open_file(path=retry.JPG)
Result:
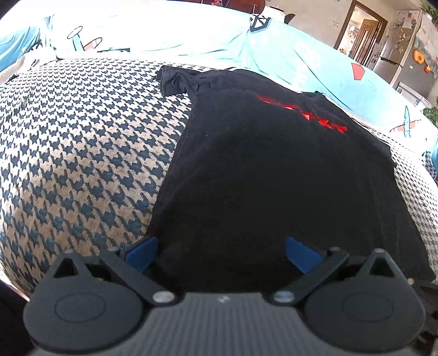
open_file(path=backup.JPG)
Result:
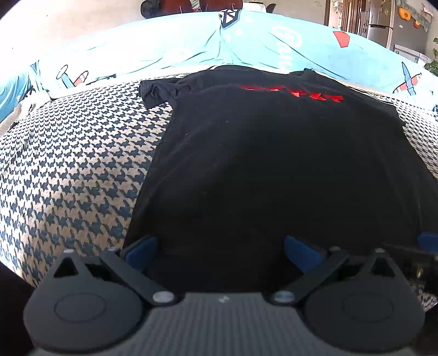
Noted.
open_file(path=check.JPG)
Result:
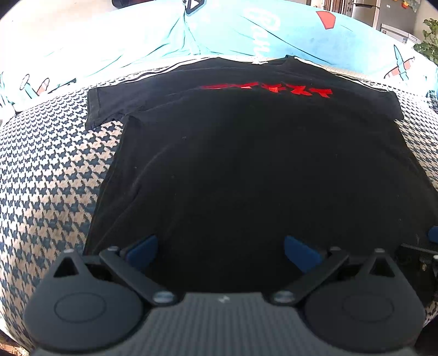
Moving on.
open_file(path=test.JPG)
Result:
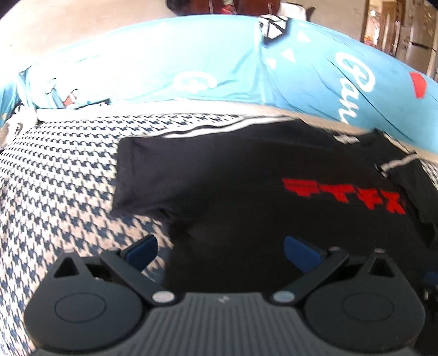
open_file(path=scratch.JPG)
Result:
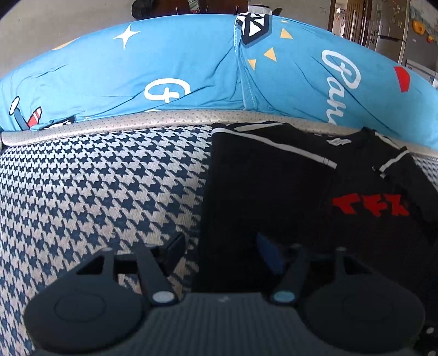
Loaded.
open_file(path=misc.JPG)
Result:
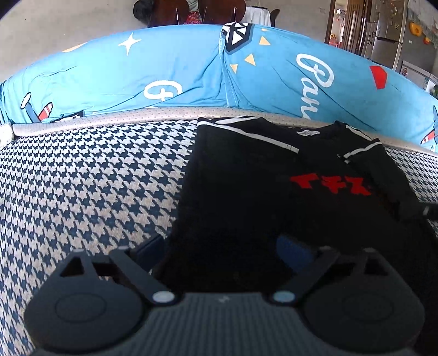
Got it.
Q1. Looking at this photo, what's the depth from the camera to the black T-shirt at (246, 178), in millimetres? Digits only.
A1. 239

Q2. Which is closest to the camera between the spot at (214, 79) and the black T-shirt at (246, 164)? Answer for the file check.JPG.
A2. black T-shirt at (246, 164)

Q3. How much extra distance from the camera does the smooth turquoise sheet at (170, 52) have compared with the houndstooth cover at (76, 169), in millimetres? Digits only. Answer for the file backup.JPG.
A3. 227

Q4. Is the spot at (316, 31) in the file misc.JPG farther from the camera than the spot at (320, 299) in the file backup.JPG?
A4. yes

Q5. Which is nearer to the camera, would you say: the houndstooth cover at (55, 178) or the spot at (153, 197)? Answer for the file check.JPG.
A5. spot at (153, 197)

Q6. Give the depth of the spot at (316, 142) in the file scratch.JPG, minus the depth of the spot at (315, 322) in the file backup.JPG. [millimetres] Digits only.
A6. 203

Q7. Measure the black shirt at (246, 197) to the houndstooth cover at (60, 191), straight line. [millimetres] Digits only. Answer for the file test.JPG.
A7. 255

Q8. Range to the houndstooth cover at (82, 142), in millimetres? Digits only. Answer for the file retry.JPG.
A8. 205

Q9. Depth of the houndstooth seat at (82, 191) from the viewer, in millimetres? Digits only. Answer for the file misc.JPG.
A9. 228

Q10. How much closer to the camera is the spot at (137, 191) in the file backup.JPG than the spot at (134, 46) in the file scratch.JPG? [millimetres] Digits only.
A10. 56

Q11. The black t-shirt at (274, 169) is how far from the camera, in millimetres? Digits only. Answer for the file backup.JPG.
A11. 202

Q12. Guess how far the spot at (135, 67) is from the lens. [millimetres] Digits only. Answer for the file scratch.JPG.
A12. 266

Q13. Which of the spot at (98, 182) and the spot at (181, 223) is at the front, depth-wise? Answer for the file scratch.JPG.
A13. spot at (181, 223)

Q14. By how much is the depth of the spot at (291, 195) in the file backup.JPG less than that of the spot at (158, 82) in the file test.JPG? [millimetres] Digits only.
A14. 156

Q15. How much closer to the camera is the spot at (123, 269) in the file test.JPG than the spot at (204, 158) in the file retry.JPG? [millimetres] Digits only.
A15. 146

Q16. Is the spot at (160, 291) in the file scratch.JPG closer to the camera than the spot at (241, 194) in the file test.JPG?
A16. yes

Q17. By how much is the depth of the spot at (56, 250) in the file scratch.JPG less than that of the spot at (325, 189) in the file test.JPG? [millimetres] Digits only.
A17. 62

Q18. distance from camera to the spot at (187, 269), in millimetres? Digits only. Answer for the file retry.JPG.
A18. 142

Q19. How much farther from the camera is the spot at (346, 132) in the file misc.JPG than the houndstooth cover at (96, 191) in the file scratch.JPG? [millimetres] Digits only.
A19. 121

